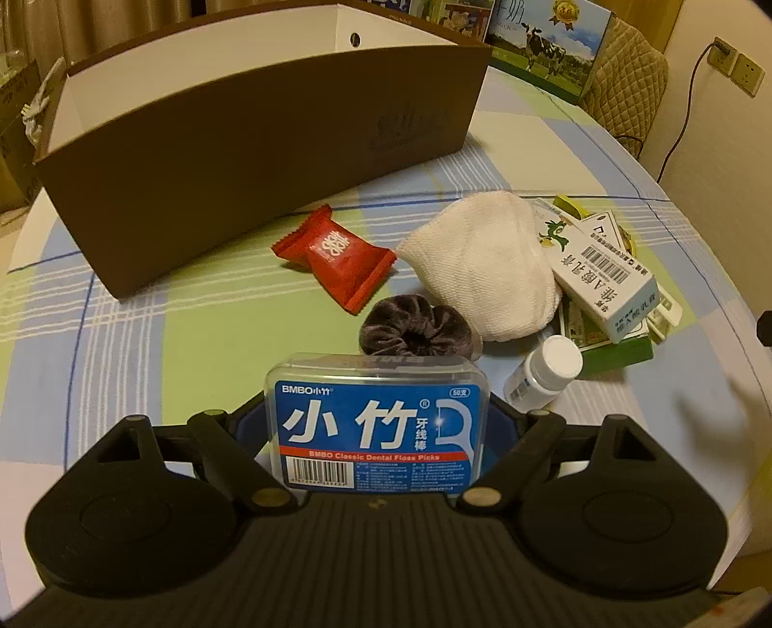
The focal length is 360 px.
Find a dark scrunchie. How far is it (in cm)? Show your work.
Position in the image: (415, 331)
Opposite edges: (362, 323), (472, 328)
Apparent size = sqrt((472 - 362)^2 + (328 - 323)^2) = 110 px
Actual size: about 5.5 cm
Depth = focal length * actual size / apparent size = 360 * 5.5 / 110 = 18.0 cm
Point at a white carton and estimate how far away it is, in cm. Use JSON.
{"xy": [603, 276], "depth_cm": 16.9}
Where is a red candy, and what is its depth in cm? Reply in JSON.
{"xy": [336, 256], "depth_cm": 21.6}
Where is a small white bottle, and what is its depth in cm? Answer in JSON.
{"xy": [545, 372], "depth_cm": 15.8}
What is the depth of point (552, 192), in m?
0.32
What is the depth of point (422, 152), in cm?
30.4
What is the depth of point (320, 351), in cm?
20.2
